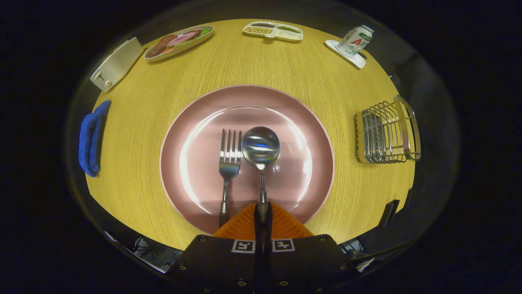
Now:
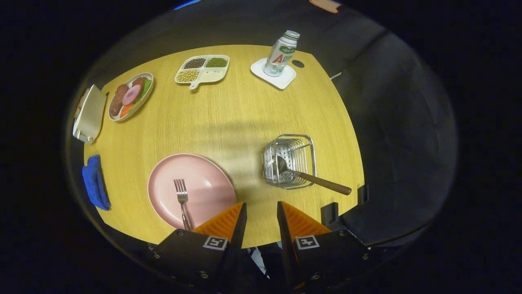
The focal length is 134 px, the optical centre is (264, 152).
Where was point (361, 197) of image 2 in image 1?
[406, 201]
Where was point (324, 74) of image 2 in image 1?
[382, 71]
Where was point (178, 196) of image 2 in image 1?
[222, 160]
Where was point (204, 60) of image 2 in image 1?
[273, 25]
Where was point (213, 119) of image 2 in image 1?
[296, 69]
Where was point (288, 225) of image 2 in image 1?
on the gripper
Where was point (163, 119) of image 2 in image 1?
[222, 57]
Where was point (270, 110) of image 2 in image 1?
[353, 82]
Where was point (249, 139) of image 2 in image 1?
[339, 102]
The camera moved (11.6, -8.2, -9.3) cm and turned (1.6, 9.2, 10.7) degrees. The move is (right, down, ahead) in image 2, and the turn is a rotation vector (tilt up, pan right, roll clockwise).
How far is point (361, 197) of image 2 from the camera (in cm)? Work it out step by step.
In image 1: (406, 201)
Lens distortion: too large to triangulate
Depth ≈ 35.1 cm
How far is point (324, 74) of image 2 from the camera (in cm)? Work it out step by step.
In image 1: (382, 71)
Lens distortion: too large to triangulate
Depth ≈ 45.5 cm
